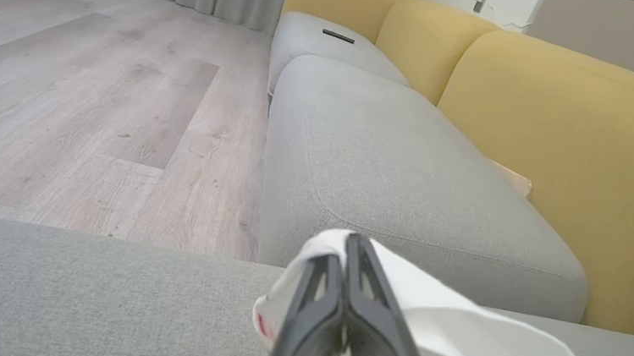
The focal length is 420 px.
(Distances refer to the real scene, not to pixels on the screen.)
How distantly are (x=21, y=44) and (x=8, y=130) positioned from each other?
74.0 centimetres

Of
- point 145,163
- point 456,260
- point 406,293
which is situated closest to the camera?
point 406,293

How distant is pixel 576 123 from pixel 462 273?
542 mm

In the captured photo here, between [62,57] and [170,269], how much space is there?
1648mm

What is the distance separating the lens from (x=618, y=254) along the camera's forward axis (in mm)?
709

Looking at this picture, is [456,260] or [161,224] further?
[161,224]

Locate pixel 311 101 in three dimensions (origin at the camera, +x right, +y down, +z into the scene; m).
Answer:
(-0.011, -0.184, 1.023)

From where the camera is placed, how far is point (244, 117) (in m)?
1.754

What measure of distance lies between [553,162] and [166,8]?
9.719ft

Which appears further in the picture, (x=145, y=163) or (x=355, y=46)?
(x=355, y=46)

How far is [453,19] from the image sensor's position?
1.748 meters

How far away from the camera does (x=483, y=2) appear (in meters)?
2.133

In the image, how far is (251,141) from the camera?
1.562 metres

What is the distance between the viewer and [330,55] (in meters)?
1.577

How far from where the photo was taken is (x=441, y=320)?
92 mm

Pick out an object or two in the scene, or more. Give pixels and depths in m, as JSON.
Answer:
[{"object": "yellow sofa backrest", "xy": [603, 167], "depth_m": 0.801}]

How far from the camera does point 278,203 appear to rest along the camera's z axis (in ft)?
2.398

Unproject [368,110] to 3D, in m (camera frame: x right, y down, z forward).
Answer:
(0.128, -0.166, 1.028)
